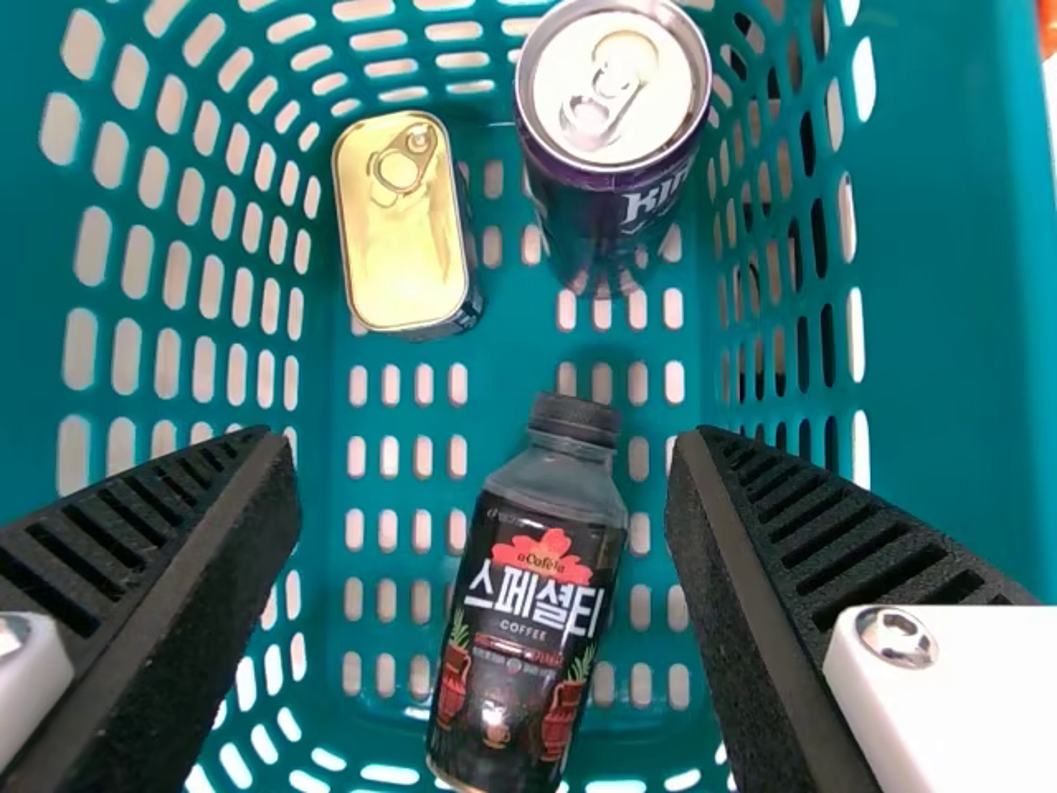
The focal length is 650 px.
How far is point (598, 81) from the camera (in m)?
0.181
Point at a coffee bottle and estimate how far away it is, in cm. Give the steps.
Location: (529, 603)
Edge pixels: (456, 580), (609, 615)
Size in pixels = sqrt((609 - 456)^2 + (615 - 580)^2) = 157 px
Actual size ≈ 6.3 cm
Depth = focal length * actual size / size in pixels = 650 * 6.3 / 157 = 26.1 cm
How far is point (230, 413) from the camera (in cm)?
26.7
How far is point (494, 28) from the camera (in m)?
0.279
